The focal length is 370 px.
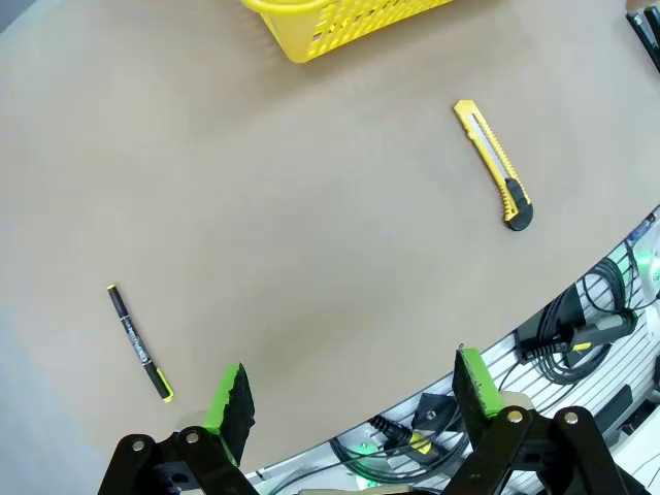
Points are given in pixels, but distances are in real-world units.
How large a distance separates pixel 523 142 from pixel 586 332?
14.08 inches

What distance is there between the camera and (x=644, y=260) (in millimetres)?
528

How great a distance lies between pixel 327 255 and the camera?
34.5 cm

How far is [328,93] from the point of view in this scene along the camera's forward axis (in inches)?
12.88

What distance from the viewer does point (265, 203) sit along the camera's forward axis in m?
0.34

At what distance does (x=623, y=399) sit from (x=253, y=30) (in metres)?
0.91

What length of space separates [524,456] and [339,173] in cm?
28.7

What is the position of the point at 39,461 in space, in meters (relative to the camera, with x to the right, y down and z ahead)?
(-0.407, 0.301, 0.347)

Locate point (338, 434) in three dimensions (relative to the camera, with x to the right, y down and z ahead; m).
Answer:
(0.013, 0.201, 0.370)

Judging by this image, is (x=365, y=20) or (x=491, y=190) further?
(x=491, y=190)

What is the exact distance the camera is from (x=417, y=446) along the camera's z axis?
507mm

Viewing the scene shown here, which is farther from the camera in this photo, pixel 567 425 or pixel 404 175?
pixel 404 175

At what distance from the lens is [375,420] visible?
0.51 m

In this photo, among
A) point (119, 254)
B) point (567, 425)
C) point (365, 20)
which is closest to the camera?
point (567, 425)

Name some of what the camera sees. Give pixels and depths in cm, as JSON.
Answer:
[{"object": "yellow-and-black utility knife", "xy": [496, 166], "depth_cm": 34.2}, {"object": "yellow basket", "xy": [331, 15], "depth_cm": 20.7}]

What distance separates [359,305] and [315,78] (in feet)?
0.72

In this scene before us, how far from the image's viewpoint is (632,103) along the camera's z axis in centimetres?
35.6

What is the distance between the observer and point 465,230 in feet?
1.16
